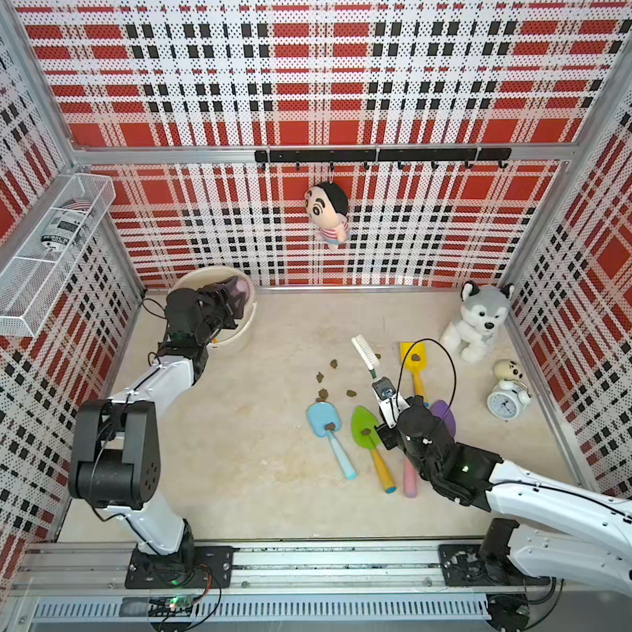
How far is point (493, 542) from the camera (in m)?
0.661
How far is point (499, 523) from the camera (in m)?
0.683
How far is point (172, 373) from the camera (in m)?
0.619
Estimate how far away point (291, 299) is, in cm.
126.7
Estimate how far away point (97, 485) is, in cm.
47.0
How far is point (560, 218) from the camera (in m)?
1.016
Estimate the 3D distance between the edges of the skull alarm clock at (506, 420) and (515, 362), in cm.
16.2
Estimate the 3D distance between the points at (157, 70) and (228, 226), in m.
0.404
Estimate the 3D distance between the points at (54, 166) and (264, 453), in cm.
81.3
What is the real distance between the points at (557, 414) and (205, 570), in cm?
91.5
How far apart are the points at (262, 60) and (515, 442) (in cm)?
100.4
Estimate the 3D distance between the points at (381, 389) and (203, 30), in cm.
75.7
